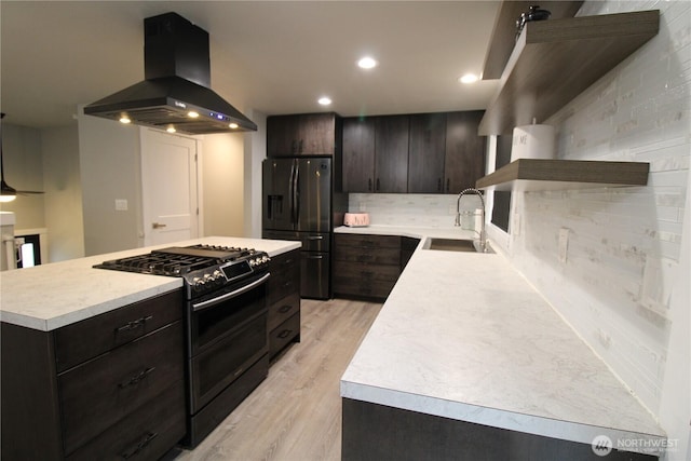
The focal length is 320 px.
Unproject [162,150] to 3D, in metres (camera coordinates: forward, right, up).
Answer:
(3.96, -2.24, 0.98)

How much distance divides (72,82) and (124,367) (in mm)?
3108

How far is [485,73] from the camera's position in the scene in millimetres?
1638

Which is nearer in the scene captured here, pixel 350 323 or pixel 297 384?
pixel 297 384

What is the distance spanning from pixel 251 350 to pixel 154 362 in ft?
2.41

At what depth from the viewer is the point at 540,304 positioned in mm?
1235

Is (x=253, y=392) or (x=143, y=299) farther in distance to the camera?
(x=253, y=392)

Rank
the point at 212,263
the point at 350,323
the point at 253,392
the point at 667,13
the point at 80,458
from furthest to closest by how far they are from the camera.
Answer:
the point at 350,323, the point at 253,392, the point at 212,263, the point at 80,458, the point at 667,13

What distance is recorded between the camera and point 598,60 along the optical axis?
787 mm

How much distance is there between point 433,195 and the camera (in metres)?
4.36

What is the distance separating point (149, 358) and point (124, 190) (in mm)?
3032

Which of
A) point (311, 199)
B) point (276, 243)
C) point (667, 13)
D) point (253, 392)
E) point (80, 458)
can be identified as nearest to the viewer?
point (667, 13)

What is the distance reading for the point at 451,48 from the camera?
7.29ft

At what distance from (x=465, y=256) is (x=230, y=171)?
4.15 m

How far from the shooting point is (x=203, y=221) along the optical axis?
471 cm

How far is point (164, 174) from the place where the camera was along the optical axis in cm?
401

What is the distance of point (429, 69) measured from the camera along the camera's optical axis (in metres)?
2.60

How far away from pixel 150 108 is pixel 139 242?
2594 millimetres

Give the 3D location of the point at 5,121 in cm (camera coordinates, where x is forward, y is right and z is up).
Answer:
(481, -505, 162)

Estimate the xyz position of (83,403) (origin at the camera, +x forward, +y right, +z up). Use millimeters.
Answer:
(1188, -962, -635)

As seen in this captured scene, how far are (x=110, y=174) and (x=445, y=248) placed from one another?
3.89 m

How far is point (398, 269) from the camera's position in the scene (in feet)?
13.0

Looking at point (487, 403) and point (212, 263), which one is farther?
point (212, 263)
